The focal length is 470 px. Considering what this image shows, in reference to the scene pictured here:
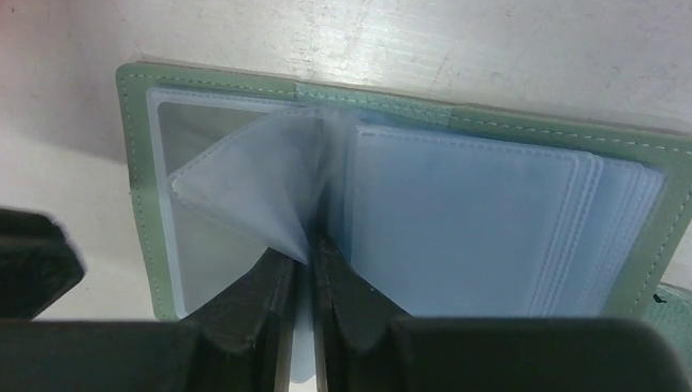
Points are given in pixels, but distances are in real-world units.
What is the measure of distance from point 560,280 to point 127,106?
140 mm

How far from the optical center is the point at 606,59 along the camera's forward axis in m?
0.109

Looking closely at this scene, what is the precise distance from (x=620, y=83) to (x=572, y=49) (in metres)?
0.014

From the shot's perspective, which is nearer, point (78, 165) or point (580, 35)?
point (580, 35)

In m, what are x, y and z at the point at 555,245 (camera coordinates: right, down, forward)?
(0.055, 0.013, 0.127)

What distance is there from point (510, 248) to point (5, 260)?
12.9cm

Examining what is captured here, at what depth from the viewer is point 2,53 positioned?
15.3 centimetres

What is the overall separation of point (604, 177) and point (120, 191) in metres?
0.156

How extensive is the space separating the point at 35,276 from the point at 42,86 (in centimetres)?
7.6

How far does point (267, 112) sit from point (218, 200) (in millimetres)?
34

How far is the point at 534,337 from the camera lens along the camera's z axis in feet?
0.110

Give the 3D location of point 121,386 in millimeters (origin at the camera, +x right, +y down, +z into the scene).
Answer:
(-15, 12, 29)

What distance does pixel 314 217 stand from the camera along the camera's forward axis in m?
0.138

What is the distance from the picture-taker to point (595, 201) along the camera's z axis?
0.393ft

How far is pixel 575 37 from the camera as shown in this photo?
10.8 centimetres

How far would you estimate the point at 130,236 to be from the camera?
17.9 cm

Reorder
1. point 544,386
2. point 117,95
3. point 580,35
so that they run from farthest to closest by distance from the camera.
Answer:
1. point 117,95
2. point 580,35
3. point 544,386

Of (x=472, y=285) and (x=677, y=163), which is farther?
(x=472, y=285)

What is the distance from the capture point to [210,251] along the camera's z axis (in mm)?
164

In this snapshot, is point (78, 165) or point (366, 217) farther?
point (78, 165)

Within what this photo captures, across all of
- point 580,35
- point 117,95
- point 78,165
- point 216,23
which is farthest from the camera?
point 78,165

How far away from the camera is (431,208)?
0.424 ft

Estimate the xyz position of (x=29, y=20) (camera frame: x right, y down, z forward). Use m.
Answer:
(-0.104, -0.058, 0.144)
